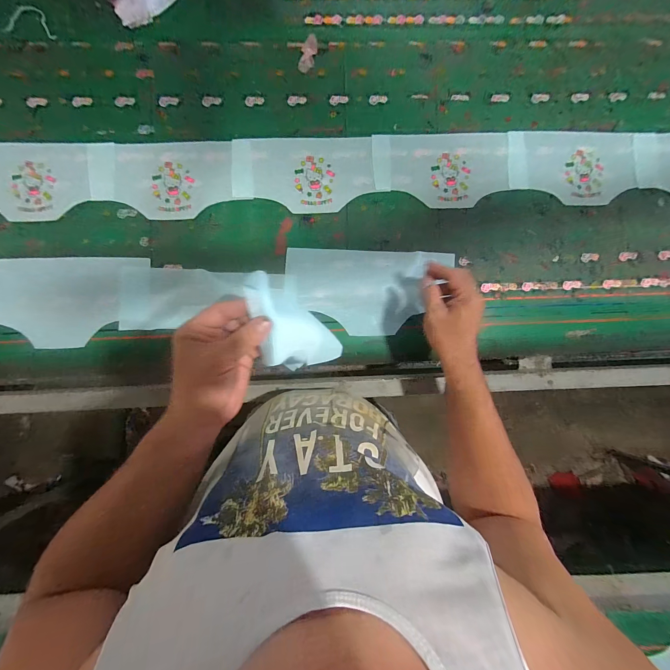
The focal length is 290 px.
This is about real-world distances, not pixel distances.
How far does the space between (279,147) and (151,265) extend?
313 mm

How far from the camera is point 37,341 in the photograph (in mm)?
500

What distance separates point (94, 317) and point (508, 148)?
0.81 m

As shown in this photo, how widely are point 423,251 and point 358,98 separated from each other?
31.0 cm

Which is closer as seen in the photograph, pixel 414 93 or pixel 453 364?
pixel 453 364

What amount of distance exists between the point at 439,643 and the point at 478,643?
0.03 m

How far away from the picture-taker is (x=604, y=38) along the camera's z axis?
55.7cm

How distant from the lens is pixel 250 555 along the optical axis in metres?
0.22

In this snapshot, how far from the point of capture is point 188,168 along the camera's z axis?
1.709ft

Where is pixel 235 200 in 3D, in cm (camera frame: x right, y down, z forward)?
(-17.9, -24.3, 52.3)

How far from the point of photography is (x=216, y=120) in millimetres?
534

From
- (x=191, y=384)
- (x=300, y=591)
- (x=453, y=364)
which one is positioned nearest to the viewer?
(x=300, y=591)

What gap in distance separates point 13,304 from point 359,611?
2.296ft

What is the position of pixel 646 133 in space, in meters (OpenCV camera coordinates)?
(0.583, -0.377, 0.541)

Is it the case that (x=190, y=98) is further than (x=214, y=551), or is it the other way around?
(x=190, y=98)

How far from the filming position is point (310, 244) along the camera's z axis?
525 mm

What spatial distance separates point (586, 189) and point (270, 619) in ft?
2.55

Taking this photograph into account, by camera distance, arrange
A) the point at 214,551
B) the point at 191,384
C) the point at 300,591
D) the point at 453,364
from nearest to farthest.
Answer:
1. the point at 300,591
2. the point at 214,551
3. the point at 191,384
4. the point at 453,364

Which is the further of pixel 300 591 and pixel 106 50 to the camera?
pixel 106 50

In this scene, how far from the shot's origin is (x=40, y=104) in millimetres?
529

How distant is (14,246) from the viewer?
1.689 feet

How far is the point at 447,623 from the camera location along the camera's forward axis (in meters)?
0.18

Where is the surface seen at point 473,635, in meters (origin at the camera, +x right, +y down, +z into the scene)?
(0.086, 0.187, 0.181)
